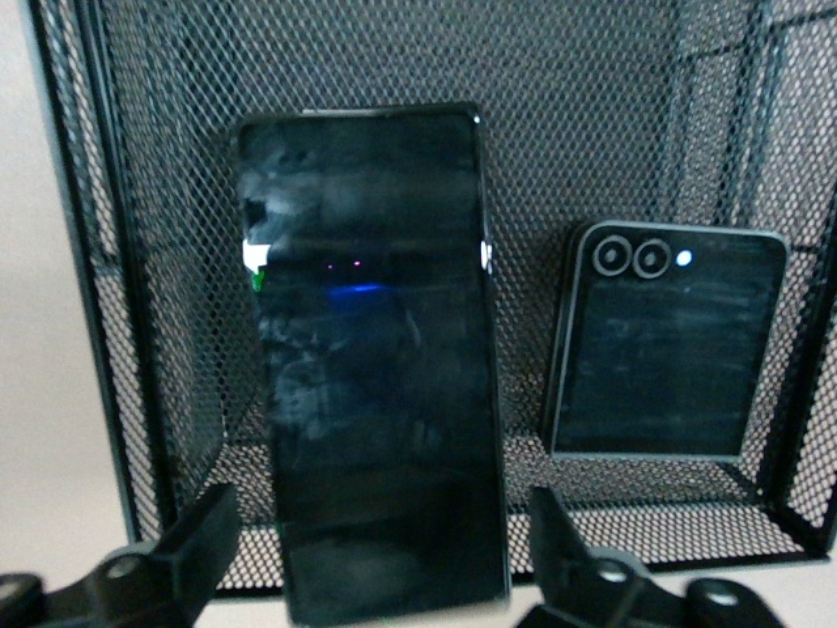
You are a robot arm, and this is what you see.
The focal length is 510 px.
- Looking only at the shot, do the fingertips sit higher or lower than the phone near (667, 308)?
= lower
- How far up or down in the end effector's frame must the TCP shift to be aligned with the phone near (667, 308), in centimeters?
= 6 up
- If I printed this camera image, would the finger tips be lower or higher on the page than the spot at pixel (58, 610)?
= higher
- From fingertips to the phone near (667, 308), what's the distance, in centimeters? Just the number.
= 11
